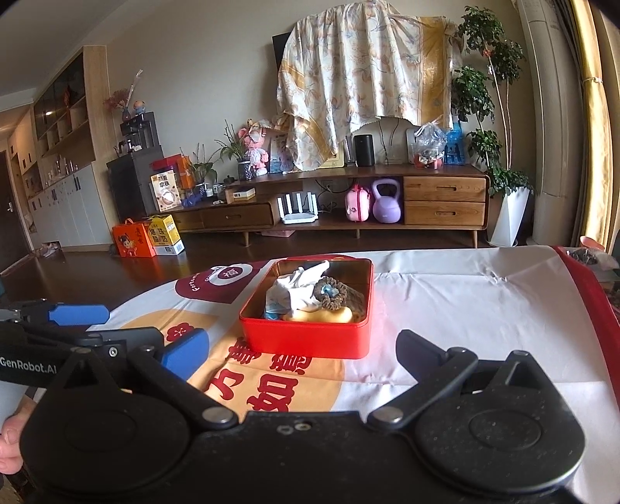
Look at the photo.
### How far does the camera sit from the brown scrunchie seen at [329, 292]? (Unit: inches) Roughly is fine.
The depth is 16 in.

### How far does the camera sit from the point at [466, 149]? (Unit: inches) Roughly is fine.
The depth is 61 in.

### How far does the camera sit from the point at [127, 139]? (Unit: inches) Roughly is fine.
The depth is 83 in.

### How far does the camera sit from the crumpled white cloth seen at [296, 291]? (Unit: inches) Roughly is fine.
The depth is 15 in.

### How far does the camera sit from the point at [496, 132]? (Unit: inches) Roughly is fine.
The depth is 52 in.

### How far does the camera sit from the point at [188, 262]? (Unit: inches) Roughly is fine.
The depth is 78 in.

